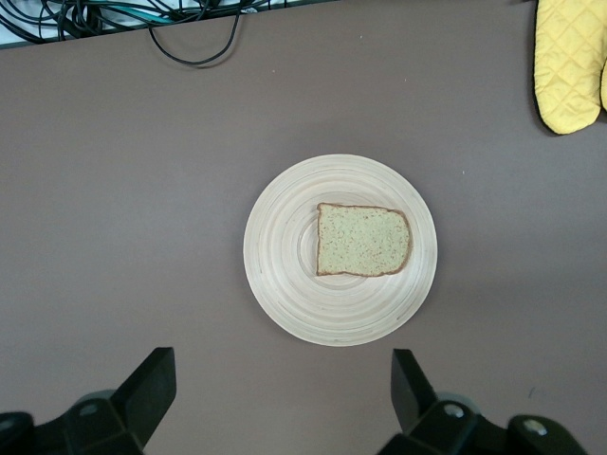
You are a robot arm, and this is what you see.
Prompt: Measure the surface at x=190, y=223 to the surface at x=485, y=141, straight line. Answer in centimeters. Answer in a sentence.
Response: Going straight from the surface at x=190, y=223 to the surface at x=485, y=141 covers 51.1 centimeters.

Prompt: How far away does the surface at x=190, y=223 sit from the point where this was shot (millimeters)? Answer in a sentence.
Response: The distance between the lens and the surface at x=190, y=223 is 629 millimeters.

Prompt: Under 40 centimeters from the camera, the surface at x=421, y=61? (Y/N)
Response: N.

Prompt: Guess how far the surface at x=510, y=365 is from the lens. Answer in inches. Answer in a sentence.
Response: In camera coordinates, the surface at x=510, y=365 has a depth of 23.7 inches.

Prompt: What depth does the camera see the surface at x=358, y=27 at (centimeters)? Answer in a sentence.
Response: The surface at x=358, y=27 lies at roughly 61.0 centimeters from the camera.

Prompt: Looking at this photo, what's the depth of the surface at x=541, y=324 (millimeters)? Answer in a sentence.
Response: The distance from the camera to the surface at x=541, y=324 is 598 millimeters.

